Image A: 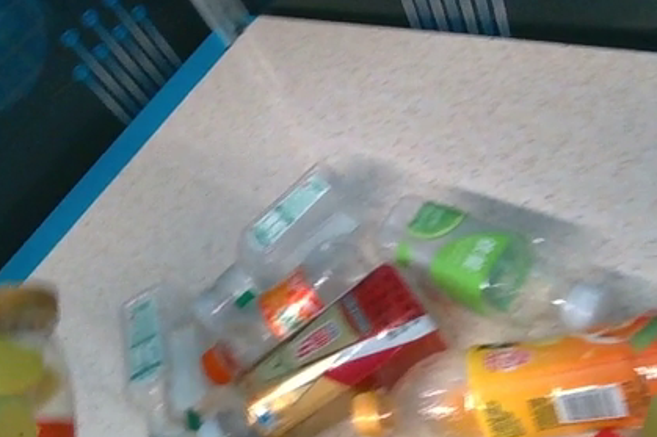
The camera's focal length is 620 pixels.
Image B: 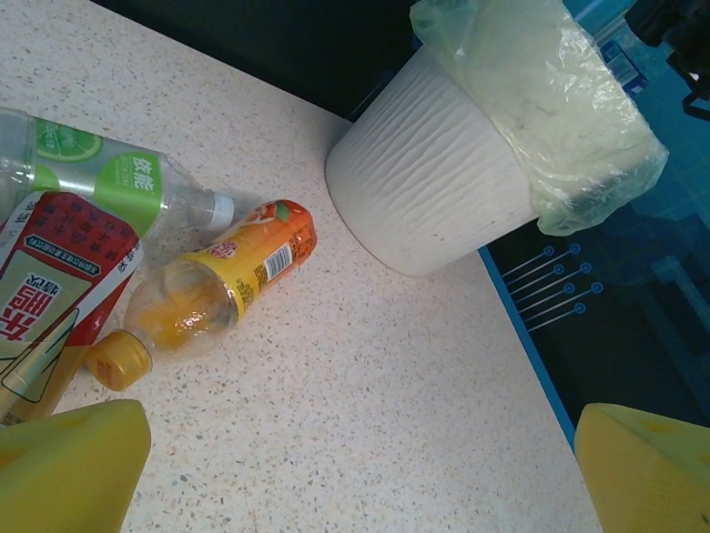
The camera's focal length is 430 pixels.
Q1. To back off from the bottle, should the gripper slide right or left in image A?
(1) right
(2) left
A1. (2)

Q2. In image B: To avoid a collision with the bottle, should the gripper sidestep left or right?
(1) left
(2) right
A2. (2)

